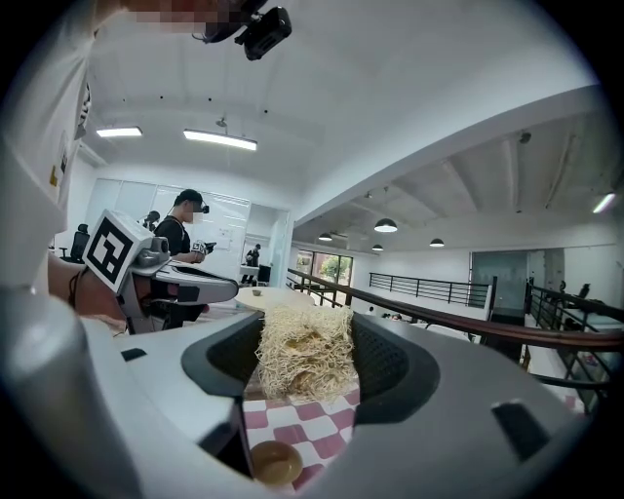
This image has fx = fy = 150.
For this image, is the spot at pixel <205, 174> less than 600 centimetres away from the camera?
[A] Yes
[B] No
A
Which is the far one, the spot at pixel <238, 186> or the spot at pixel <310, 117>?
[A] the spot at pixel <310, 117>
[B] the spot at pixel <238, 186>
B
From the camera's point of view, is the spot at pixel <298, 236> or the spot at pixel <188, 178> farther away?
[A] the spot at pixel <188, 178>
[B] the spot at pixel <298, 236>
B
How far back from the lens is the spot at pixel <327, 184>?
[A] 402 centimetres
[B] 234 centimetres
B
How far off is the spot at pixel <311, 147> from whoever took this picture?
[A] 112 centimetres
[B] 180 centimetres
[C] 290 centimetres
C
